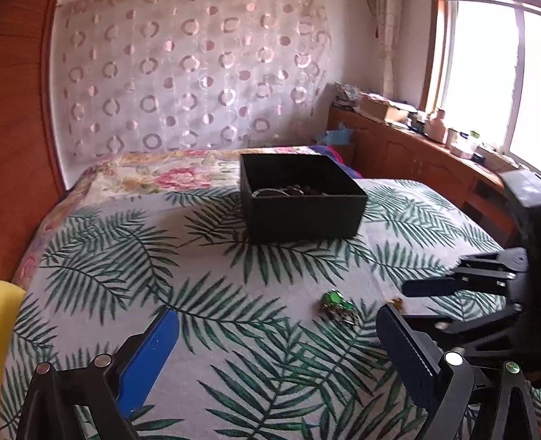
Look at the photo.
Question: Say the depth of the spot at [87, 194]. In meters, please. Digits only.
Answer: 0.788

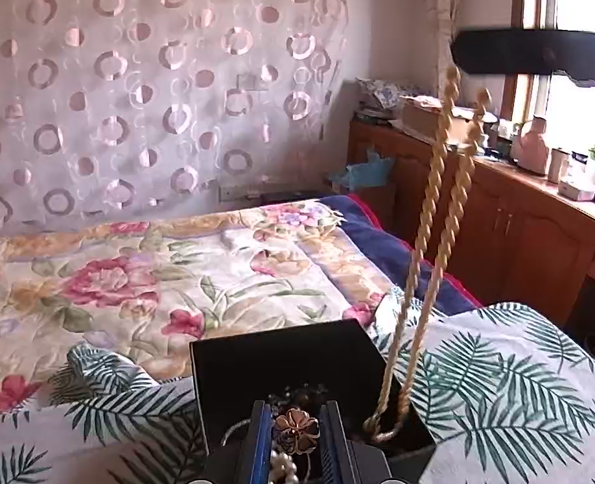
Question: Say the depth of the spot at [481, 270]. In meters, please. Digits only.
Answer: 1.511

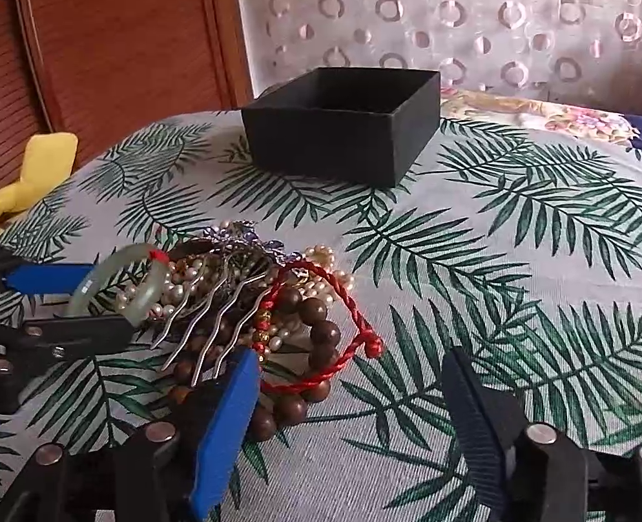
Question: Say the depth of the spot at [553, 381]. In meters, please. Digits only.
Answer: 0.142

